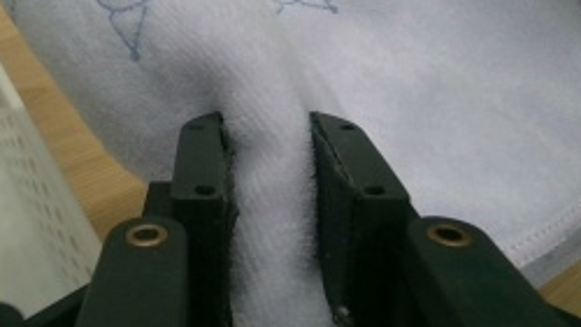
viewer distance to the point at [205, 119]: 0.095 m
the point at [191, 242] camera range: 0.076 m
the point at [366, 258]-the point at [373, 135] closer to camera: the point at [366, 258]
